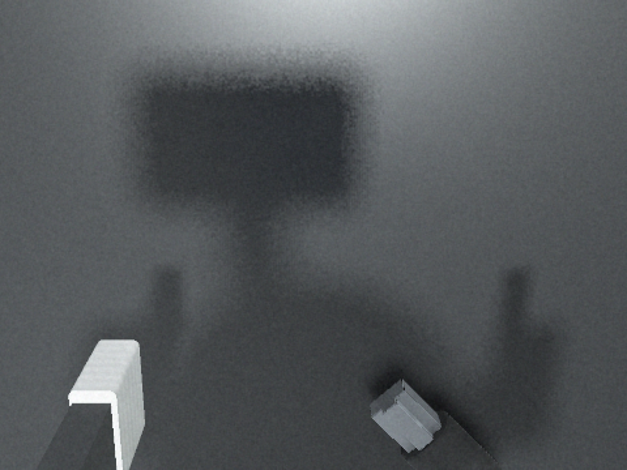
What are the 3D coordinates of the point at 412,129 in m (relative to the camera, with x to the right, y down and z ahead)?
(0.024, -0.026, 0.185)

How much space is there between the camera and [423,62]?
18.0 cm

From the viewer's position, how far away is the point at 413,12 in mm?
176

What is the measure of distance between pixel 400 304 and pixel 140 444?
0.083 metres

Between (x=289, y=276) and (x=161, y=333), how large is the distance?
0.038m

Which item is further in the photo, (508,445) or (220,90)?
(508,445)

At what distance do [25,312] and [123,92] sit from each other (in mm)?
65

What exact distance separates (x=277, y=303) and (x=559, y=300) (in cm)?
7.4

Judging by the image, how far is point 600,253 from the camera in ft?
0.642

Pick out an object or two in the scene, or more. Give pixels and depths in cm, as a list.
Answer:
- plug (427,432): 19.7 cm

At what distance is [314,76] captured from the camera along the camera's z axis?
18.0 centimetres

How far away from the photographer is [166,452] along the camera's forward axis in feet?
0.690

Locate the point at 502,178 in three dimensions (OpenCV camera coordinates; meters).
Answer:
(0.047, -0.014, 0.189)

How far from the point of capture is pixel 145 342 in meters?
0.200

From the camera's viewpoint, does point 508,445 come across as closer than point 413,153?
No

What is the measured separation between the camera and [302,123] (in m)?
0.183

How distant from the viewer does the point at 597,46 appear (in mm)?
180
